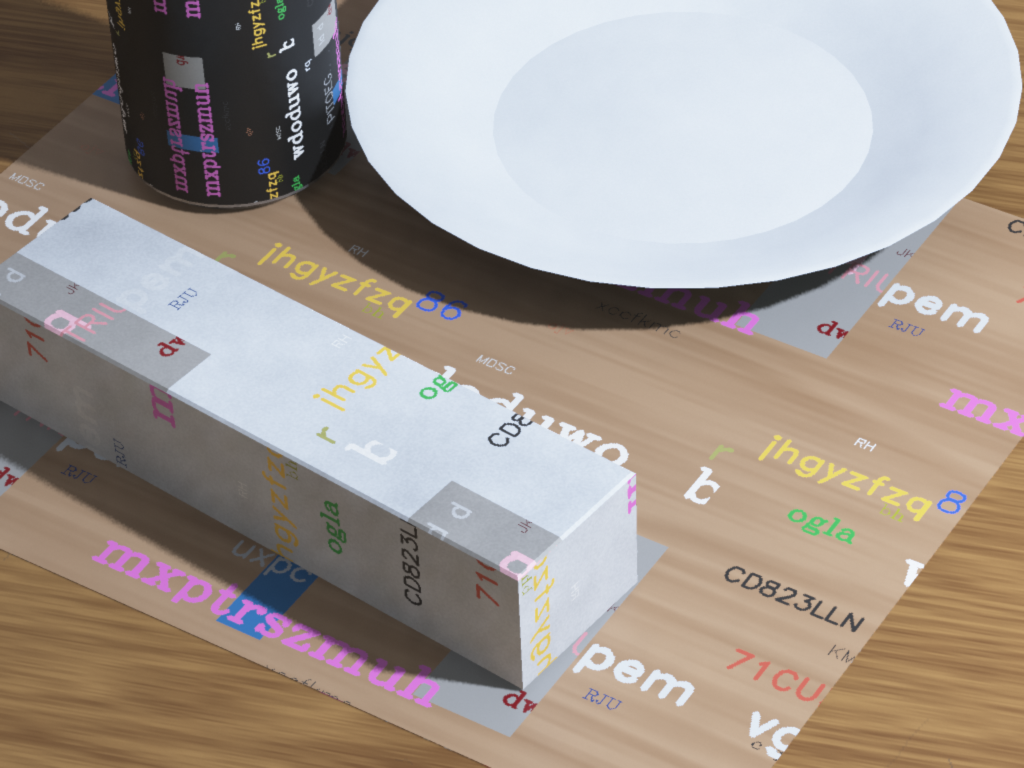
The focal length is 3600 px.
[request] How much distance separates the camera from the box @ <316, 441>?
[1] 92 cm
[2] 59 cm
[reply] 1
[request] If you measured straight from the box @ <316, 441> to the plate @ <683, 127> with a ruler, what would you get?
[1] 20 cm
[2] 12 cm
[reply] 1
[request] distance from camera to the point at <362, 45>?
[1] 408 cm
[2] 108 cm
[3] 210 cm
[reply] 2
[request] checking depth order, the plate @ <683, 127> or the point at <942, 676> nearer the camera?
[1] the point at <942, 676>
[2] the plate @ <683, 127>
[reply] 1
